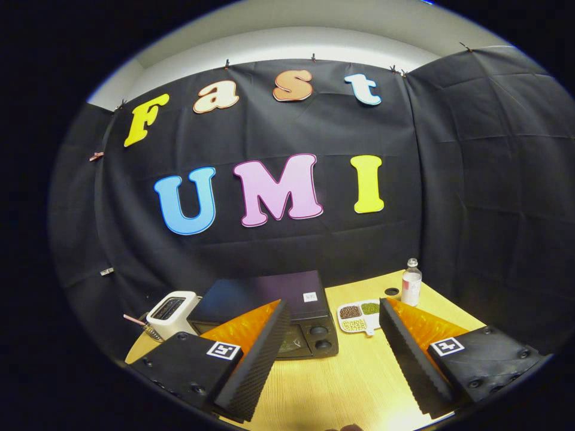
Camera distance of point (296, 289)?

43.7 cm

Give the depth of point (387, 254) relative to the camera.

95.3 cm

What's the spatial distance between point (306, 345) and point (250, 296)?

18.5 cm

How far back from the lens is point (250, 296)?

43.3 cm

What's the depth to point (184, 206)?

85.3 cm

